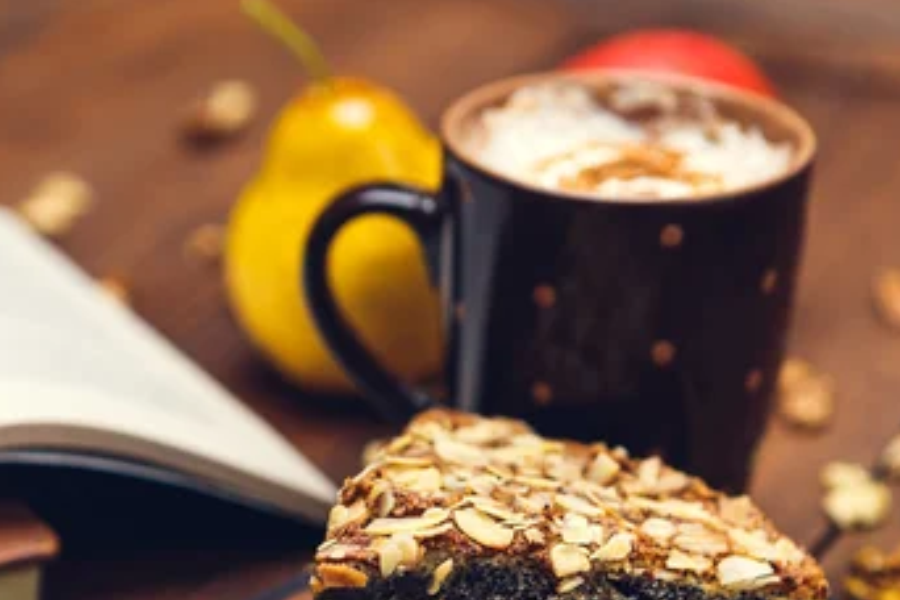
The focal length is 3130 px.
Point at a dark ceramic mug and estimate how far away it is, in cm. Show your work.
Position in the image: (598, 296)
Endpoints: (303, 269), (788, 311)
Apparent size = √((788 - 303)² + (311 - 269)²) = 487 px
Actual size ≈ 12.6 cm
Depth = focal length × actual size / apparent size = 3130 × 12.6 / 487 = 81.0 cm
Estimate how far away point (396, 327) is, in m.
0.918
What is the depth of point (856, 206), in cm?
107.7
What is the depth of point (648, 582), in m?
0.720
